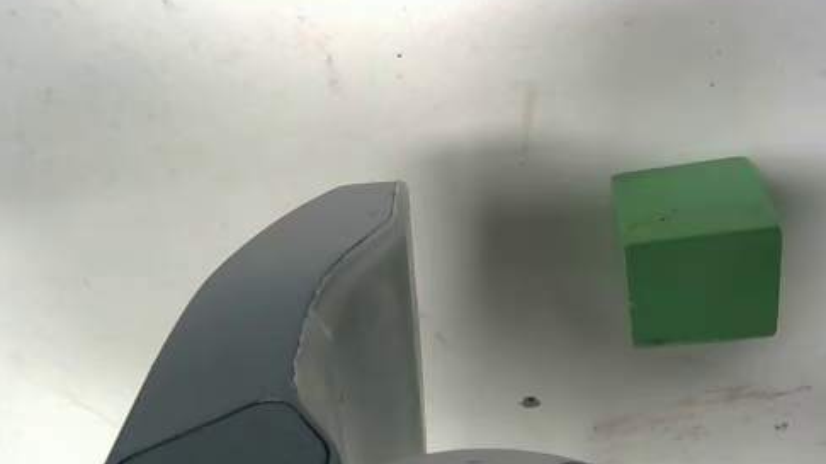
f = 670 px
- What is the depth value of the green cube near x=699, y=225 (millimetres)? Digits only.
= 183
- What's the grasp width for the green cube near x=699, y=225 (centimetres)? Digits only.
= 4.0
